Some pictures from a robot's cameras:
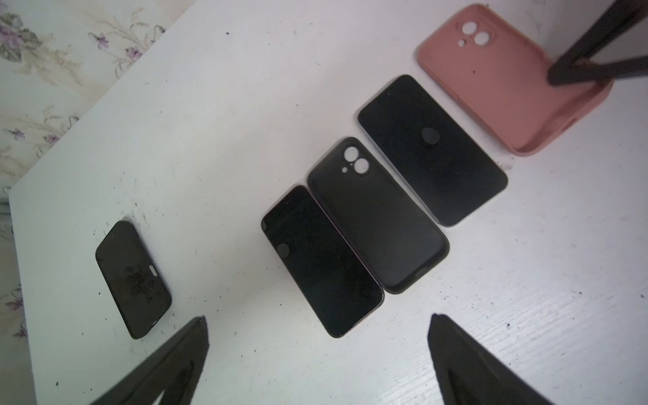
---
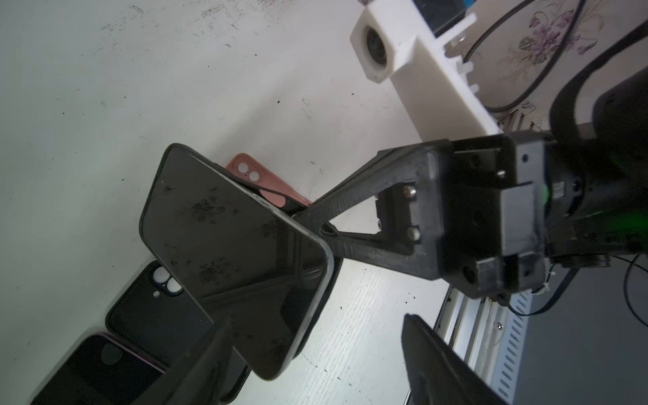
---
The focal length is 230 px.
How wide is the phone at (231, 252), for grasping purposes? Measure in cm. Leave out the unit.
6.7

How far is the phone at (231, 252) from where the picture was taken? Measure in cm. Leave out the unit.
12.3

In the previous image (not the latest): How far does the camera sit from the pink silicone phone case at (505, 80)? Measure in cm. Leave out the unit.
22.3

